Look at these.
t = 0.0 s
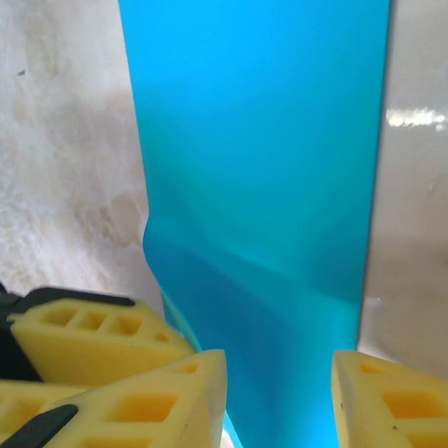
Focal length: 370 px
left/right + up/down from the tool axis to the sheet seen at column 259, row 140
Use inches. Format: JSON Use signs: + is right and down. {"right_in": -0.2, "down_in": -2.0}
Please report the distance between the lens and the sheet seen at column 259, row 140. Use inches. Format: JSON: {"answer_in": 4.0}
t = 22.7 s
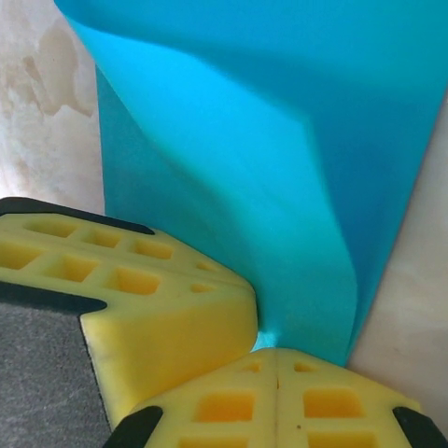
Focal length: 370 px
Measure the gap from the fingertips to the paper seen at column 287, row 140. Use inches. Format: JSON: {"answer_in": 2.2}
